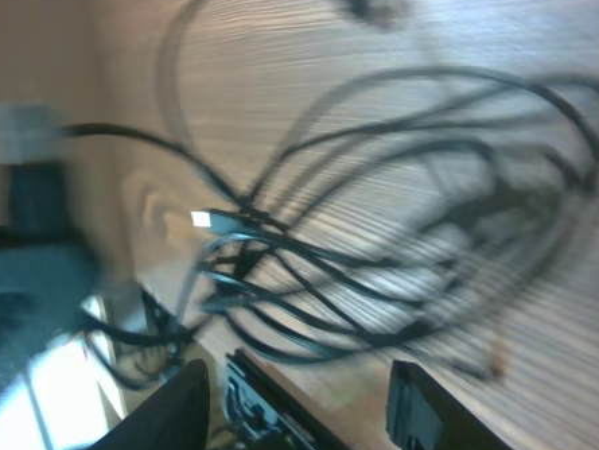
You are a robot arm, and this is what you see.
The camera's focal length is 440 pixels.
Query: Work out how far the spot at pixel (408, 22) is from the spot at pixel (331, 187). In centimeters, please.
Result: approx 12.7 cm
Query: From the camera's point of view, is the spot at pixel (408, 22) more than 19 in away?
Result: no
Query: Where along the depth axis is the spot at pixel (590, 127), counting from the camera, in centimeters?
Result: It's about 18.4 cm away.
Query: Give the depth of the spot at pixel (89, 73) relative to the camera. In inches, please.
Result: Looks like 28.1 in.
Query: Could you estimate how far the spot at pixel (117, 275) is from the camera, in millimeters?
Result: 841 mm, roughly.
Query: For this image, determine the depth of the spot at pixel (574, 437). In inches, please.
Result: 8.8 in.
